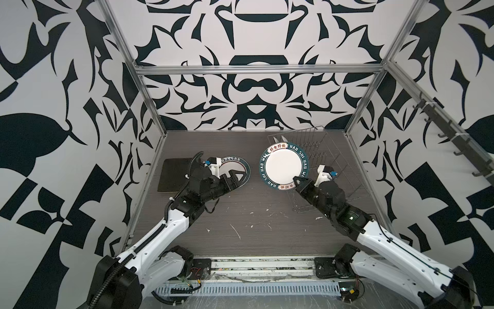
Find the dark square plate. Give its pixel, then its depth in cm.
(168, 166), 104.9 cm
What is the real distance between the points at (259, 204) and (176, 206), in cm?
46.1
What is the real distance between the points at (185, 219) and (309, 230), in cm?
56.3
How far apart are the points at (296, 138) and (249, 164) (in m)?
0.313
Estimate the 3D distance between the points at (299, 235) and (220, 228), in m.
0.347
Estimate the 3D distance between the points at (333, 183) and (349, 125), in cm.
82.0
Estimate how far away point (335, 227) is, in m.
0.569
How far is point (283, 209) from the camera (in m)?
0.912
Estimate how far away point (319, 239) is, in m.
0.834
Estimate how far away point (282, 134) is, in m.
1.090
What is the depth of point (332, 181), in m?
0.583
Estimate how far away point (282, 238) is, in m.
0.832
